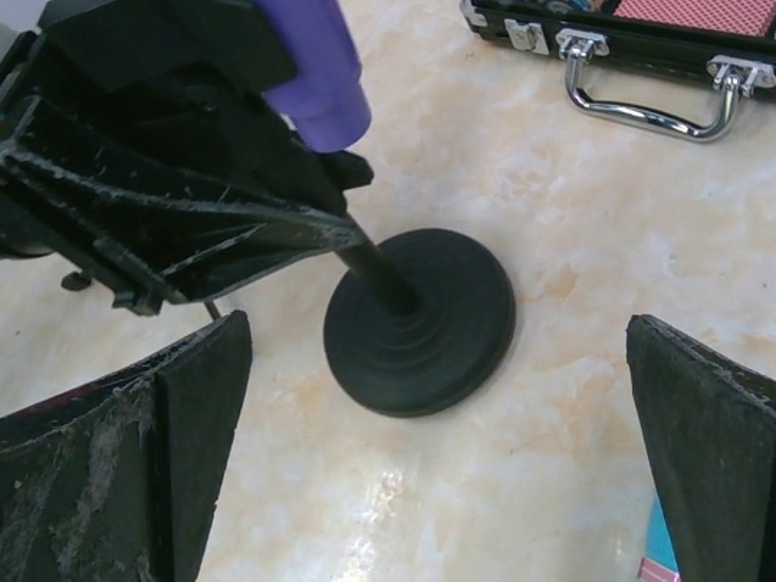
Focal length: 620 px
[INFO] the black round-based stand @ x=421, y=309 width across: 11.2 centimetres.
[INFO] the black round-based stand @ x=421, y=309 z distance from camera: 33.9 centimetres.
